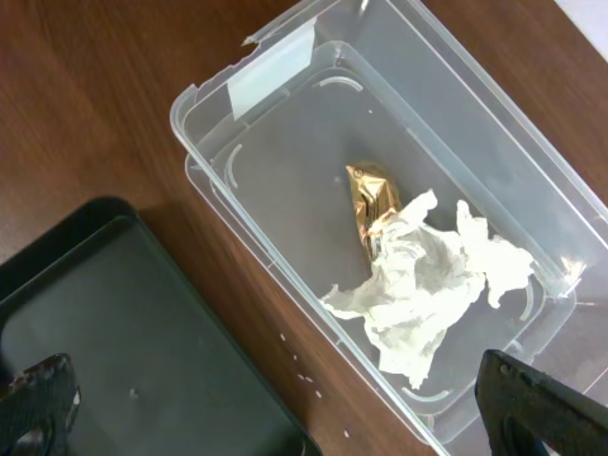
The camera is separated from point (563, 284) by 37 centimeters.
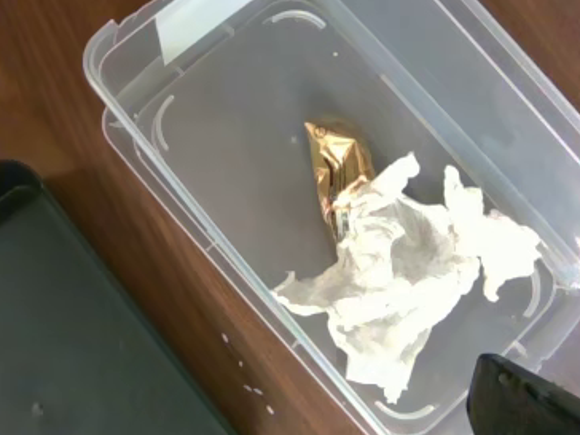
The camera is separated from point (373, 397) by 35 centimeters.
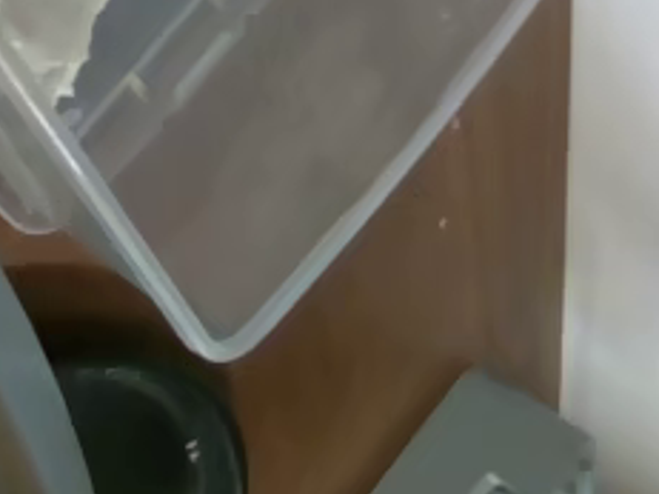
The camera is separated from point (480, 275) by 69 centimeters.
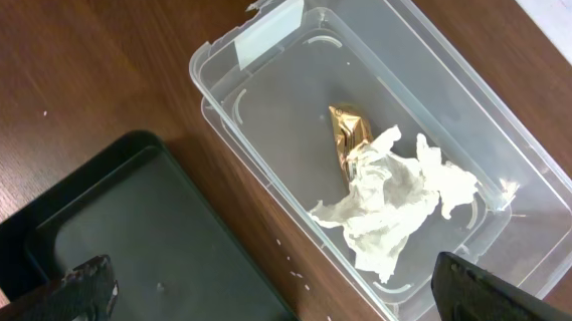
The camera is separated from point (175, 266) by 33 centimeters.
